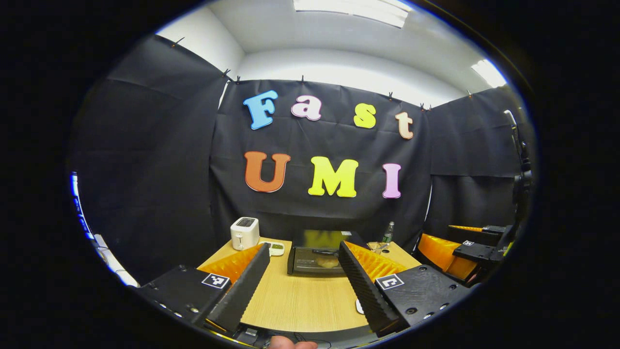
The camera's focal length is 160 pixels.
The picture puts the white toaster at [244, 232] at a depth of 665 mm.
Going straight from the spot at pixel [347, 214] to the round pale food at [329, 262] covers 528 mm.
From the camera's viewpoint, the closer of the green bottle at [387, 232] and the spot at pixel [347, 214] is the green bottle at [387, 232].
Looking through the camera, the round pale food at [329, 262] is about 517 mm away.
